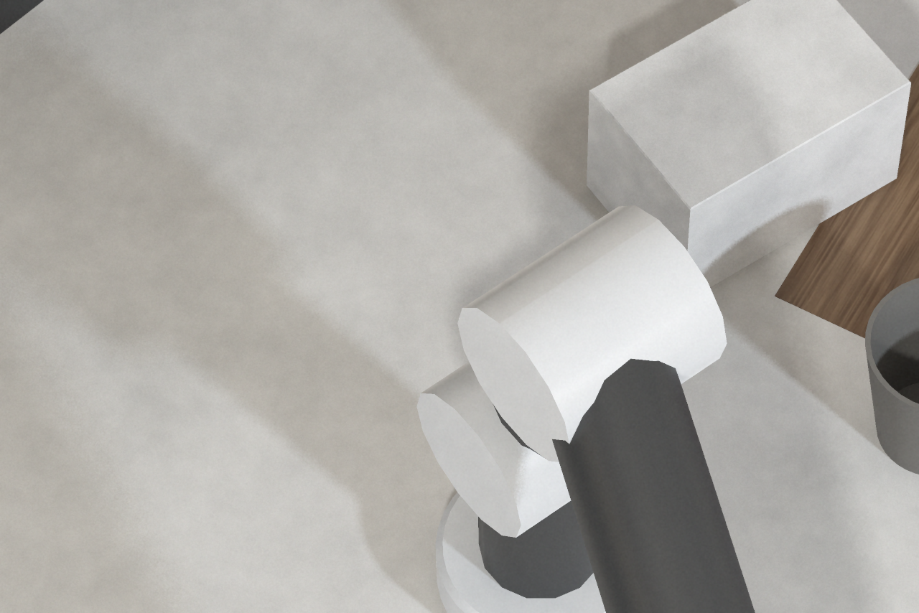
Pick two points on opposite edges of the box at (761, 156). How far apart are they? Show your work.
True size: about 13.8 cm
Edge pixels: (690, 34), (805, 231)
Size in pixels = sqrt((805 - 690)^2 + (231 - 34)^2) = 228 px
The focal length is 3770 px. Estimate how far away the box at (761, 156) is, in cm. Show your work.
Distance = focal length * true size / size in pixels = 3770 * 13.8 / 228 = 228.2 cm
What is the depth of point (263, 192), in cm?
223.0
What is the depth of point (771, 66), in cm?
215.0
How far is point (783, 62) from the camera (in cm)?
215.2
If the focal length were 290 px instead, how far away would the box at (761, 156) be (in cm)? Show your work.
Distance = focal length * true size / size in pixels = 290 * 13.8 / 228 = 17.6 cm
